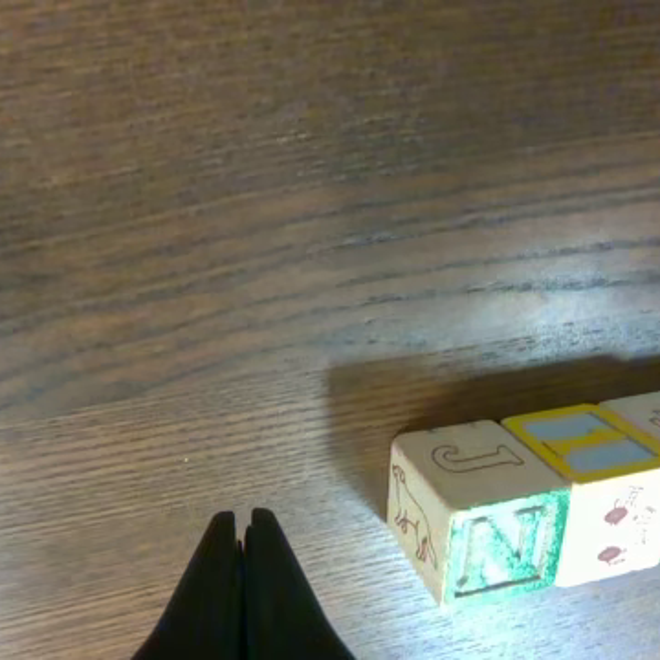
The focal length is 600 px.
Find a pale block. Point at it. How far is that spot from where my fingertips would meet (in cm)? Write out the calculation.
Where the fingertips would meet: pixel (242, 542), depth ~ 9.5 cm
Pale block: pixel (620, 466), depth ~ 13.7 cm
Ahead = object depth - fingertip depth = 13.7 - 9.5 = 4.2 cm
Right of the fingertips ~ 8.7 cm
Down from the fingertips ~ -0.2 cm
Total distance = sqrt(ahead**2 + right**2 + down**2) = sqrt(4.2**2 + 8.7**2 + (-0.2)**2) = 9.7 cm
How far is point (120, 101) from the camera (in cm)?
11.2
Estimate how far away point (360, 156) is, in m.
0.126
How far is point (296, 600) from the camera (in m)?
0.067
